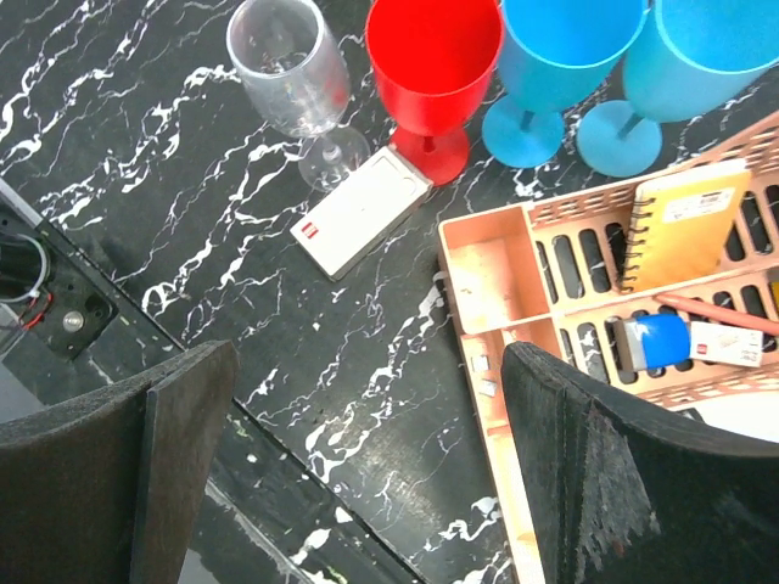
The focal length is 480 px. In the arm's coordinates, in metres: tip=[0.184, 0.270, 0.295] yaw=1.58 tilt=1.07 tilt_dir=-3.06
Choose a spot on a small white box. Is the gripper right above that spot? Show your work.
Small white box: at (385, 189)
Spot straight below the gripper: (412, 372)
Error right in the image ≈ -0.019 m
Error up in the image ≈ 0.153 m
Image right, in the arm's axes = (cos(yaw), sin(yaw)) = (cos(1.58), sin(1.58)) = (-0.009, 1.000)
Image up, in the arm's axes = (-sin(yaw), cos(yaw)) = (-1.000, -0.009)
Move = error right × image right + error up × image up = -0.019 × (-0.009, 1.000) + 0.153 × (-1.000, -0.009) = (-0.153, -0.020) m
Goal = tip + move = (0.184, 0.270) + (-0.153, -0.020) = (0.031, 0.250) m
Distance to move = √((-0.153)² + (-0.020)²) = 0.154 m
Lined up (within 0.02 m)? 0.154 ≥ 0.02, so no
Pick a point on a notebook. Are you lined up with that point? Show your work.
Notebook: at (685, 209)
Spot straight below the gripper: (412, 372)
Error right in the image ≈ 0.208 m
Error up in the image ≈ 0.114 m
Image right, in the arm's axes = (cos(yaw), sin(yaw)) = (cos(1.58), sin(1.58)) = (-0.009, 1.000)
Image up, in the arm's axes = (-sin(yaw), cos(yaw)) = (-1.000, -0.009)
Move = error right × image right + error up × image up = 0.208 × (-0.009, 1.000) + 0.114 × (-1.000, -0.009) = (-0.116, 0.207) m
Goal = tip + move = (0.184, 0.270) + (-0.116, 0.207) = (0.068, 0.477) m
Distance to move = √((-0.116)² + 0.207²) = 0.237 m
Lined up (within 0.02 m)? 0.237 ≥ 0.02, so no
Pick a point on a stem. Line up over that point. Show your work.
Stem: at (628, 128)
Spot straight below the gripper: (412, 372)
Error right in the image ≈ 0.192 m
Error up in the image ≈ 0.204 m
Image right, in the arm's axes = (cos(yaw), sin(yaw)) = (cos(1.58), sin(1.58)) = (-0.009, 1.000)
Image up, in the arm's axes = (-sin(yaw), cos(yaw)) = (-1.000, -0.009)
Move = error right × image right + error up × image up = 0.192 × (-0.009, 1.000) + 0.204 × (-1.000, -0.009) = (-0.206, 0.190) m
Goal = tip + move = (0.184, 0.270) + (-0.206, 0.190) = (-0.022, 0.460) m
Distance to move = √((-0.206)² + 0.190²) = 0.280 m
Lined up already (within 0.02 m)? 0.280 ≥ 0.02, so no
